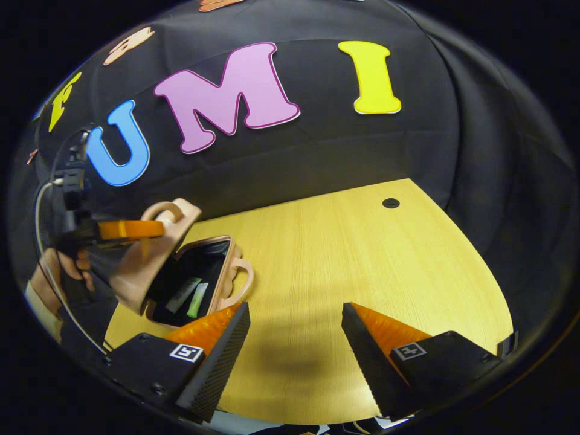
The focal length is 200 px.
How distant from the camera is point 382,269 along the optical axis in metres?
0.373

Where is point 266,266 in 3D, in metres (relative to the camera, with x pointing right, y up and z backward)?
(-0.059, -0.142, -0.480)

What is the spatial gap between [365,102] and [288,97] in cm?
21.8

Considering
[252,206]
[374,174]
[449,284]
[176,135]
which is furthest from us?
[252,206]

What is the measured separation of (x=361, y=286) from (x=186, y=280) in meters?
0.469

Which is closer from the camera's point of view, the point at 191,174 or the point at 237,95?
the point at 237,95

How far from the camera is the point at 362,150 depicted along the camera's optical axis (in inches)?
21.36

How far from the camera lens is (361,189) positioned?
66.2cm

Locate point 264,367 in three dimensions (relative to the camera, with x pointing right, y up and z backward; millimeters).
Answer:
(-46, -307, -251)

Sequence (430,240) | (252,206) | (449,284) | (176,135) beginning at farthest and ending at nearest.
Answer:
(252,206)
(176,135)
(430,240)
(449,284)

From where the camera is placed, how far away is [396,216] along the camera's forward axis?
1.635 feet

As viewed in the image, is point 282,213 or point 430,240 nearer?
point 430,240

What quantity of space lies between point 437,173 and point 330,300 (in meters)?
0.673

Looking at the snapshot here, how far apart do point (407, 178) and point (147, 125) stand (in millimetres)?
907

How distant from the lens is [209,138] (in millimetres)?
474

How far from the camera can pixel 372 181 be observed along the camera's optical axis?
2.063 ft

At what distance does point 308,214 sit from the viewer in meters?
0.622

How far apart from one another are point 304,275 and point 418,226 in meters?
0.334

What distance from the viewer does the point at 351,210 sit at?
0.578m

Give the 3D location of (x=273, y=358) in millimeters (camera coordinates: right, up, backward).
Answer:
(-30, -291, -266)

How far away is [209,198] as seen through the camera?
64.2cm

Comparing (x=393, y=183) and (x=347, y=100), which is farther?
(x=393, y=183)

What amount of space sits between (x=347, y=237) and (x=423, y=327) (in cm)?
32.2
